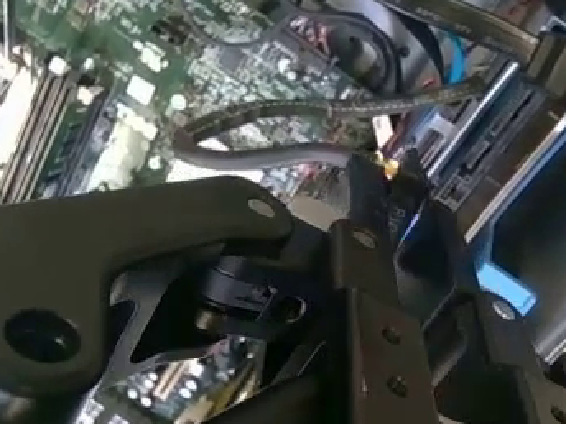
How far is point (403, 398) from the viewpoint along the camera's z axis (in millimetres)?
80

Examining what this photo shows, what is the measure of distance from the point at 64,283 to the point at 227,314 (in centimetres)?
3.8

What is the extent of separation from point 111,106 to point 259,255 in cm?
29.9

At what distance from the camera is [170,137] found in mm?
381

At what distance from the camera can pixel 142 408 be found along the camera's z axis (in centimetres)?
46.3

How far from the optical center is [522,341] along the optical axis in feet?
0.365

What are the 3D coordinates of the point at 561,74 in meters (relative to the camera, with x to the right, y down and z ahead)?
(0.063, -0.031, 0.142)

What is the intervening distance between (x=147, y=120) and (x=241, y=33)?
77 millimetres

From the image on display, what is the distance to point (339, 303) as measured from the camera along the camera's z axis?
0.097 metres

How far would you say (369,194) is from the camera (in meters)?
0.138

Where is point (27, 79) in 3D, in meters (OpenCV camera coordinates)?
(-0.143, -0.074, 0.393)

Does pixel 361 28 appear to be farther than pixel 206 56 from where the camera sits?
No

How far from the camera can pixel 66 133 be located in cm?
37.7

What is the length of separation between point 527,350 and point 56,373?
0.250ft

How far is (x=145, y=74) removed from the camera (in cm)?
37.2

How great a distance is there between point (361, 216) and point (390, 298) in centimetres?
2.7

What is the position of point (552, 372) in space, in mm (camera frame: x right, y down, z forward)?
(49, 29, 111)

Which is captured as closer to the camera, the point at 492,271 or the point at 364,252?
the point at 364,252

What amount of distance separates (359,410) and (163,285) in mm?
40

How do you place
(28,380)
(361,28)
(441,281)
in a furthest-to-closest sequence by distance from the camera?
(361,28) > (441,281) > (28,380)

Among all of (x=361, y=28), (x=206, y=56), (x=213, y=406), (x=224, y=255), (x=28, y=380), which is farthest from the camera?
(x=213, y=406)

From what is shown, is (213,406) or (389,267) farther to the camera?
(213,406)

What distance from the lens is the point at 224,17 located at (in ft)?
1.133
